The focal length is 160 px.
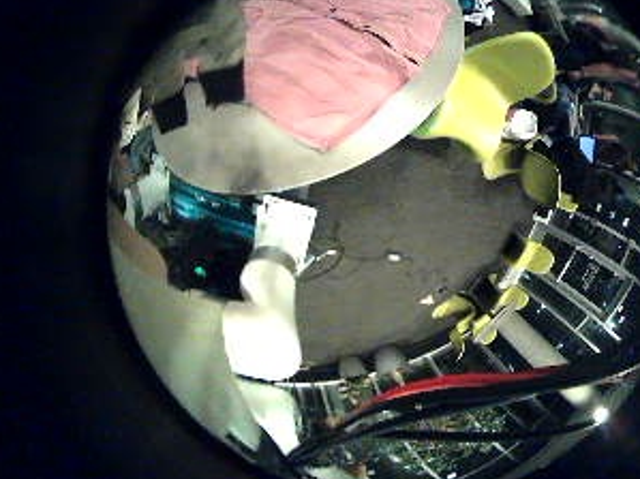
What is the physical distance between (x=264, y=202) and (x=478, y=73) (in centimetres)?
101.2

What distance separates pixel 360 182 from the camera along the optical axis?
39.97 inches

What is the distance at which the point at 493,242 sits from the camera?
1.283 metres

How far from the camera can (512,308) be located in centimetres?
126.7

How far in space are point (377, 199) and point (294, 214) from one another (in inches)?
33.05

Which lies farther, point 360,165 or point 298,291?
point 298,291

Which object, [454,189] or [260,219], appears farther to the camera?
[454,189]

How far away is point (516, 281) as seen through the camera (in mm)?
1592

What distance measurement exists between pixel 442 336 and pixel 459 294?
114.9 centimetres

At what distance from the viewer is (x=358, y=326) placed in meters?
1.857

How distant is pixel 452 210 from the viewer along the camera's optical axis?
107.4cm

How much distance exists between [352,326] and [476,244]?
1801 mm

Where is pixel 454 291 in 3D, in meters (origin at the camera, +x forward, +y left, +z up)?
(1.703, -1.768, -0.865)

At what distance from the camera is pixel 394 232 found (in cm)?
119.8

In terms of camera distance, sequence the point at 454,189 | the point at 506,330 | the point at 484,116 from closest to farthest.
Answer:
the point at 484,116, the point at 454,189, the point at 506,330

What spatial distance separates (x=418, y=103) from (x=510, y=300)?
3263 millimetres

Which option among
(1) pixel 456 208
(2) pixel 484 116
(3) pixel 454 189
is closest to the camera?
(2) pixel 484 116

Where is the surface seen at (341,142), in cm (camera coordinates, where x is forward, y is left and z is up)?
(26.2, -2.7, 17.4)

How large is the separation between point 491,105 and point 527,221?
266.2cm

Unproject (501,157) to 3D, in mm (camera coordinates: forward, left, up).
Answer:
(611, -1455, 664)

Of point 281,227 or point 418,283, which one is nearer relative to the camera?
point 281,227

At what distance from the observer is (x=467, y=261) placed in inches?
55.99

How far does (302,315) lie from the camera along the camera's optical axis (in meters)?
1.713
